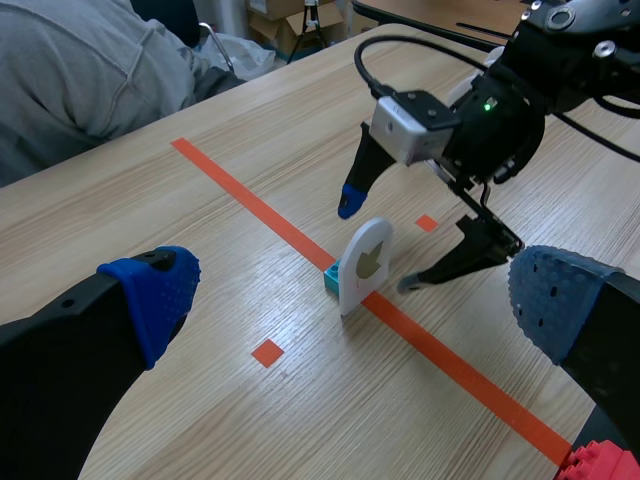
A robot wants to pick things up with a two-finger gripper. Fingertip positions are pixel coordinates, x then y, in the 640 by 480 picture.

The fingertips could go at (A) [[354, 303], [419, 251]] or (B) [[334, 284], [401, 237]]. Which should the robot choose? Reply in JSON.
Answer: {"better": "B", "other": "misses"}

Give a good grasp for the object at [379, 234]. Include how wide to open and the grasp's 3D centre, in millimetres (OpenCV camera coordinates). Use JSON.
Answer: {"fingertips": [[326, 277], [400, 235]], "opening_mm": 77, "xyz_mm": [34, 6, 324]}

